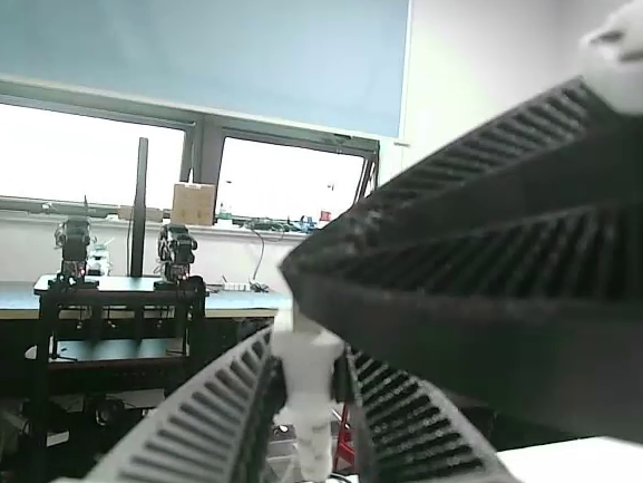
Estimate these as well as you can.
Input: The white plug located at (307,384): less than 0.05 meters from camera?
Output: Nope.
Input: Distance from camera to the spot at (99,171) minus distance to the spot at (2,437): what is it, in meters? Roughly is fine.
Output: 0.6 meters.
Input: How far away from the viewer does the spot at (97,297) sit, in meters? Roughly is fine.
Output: 1.1 meters.
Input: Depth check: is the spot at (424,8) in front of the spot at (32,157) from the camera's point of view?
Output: Nope.
